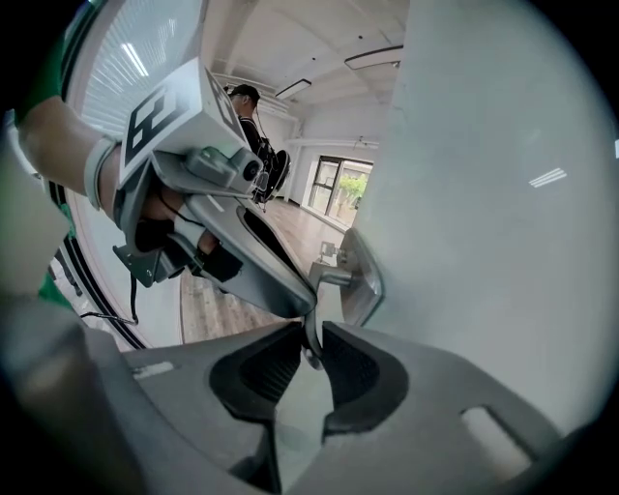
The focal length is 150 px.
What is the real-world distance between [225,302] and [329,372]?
144.1 cm

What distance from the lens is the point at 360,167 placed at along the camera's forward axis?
3.295m

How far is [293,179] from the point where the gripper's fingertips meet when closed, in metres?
5.267

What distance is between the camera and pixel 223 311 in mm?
1111

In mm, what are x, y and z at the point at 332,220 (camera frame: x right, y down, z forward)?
(590, -742, 4064)

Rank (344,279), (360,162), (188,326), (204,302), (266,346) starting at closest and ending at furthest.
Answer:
(266,346) < (344,279) < (188,326) < (204,302) < (360,162)

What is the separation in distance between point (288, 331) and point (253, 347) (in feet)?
0.097

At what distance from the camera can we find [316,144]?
3.708 meters

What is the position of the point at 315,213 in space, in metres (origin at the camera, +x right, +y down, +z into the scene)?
(0.139, -1.060, 4.481)

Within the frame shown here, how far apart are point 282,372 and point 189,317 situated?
1406 mm

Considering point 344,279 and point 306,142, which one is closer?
point 344,279

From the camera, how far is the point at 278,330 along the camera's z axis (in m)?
0.086

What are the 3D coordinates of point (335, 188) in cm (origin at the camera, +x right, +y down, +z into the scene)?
(67.7, -168.6, 396.7)

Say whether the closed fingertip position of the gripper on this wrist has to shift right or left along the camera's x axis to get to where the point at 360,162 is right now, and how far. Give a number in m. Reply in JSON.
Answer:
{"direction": "right", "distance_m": 1.227}

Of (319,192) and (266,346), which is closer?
(266,346)

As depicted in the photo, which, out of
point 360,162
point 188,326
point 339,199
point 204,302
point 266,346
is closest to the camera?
point 266,346

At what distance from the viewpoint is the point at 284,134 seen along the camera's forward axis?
12.661 feet

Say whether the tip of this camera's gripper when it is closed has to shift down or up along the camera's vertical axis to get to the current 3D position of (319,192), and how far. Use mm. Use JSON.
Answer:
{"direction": "up", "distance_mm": 1794}

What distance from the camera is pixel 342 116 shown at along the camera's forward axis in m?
2.865

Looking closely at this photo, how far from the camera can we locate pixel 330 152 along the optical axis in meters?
3.633

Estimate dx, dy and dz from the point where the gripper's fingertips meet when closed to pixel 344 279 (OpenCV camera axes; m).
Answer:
(0.038, -0.022, 0.027)

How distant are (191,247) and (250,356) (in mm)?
72

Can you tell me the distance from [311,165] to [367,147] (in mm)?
1921

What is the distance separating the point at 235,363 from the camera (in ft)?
0.159

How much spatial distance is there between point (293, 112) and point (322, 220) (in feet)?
11.430

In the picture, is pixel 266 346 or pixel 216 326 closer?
pixel 266 346

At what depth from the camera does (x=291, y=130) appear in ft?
12.740
